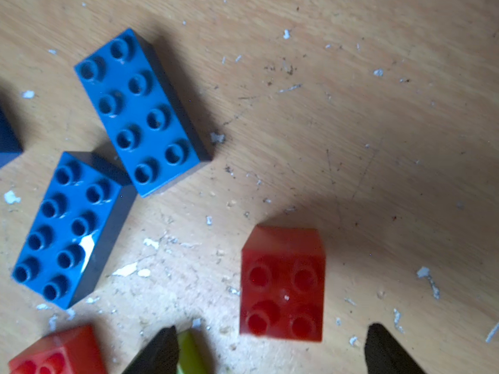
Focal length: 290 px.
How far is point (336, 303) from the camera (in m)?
0.143
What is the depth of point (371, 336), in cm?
9.0
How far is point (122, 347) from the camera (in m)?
0.155
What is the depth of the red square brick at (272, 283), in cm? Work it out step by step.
Physical size ≈ 3.0 cm
Opposite edges: (240, 282), (324, 285)
Apparent size = √((324 - 240)² + (285 - 282)²) = 84 px
Distance = focal length · physical size / apparent size = 290 · 3.0 / 84 = 10.4 cm
